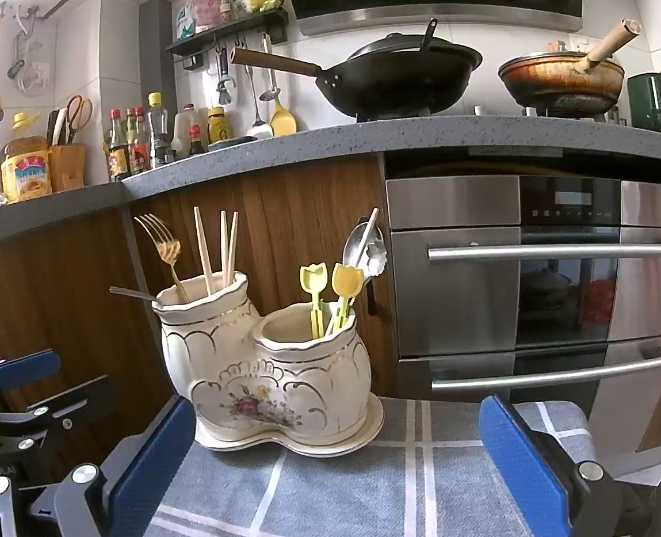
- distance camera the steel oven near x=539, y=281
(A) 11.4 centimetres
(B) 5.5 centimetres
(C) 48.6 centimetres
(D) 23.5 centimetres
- C
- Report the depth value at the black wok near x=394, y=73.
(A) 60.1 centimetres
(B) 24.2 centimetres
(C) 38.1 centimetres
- A
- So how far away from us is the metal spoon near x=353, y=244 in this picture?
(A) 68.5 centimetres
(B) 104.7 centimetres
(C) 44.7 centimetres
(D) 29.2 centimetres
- D
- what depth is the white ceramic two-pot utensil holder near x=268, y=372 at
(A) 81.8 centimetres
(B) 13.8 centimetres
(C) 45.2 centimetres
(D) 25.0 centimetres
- D
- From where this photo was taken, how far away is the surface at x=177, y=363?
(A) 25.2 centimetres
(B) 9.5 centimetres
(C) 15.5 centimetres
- A
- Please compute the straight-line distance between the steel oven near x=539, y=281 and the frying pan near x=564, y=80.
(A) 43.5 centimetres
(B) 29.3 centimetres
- A
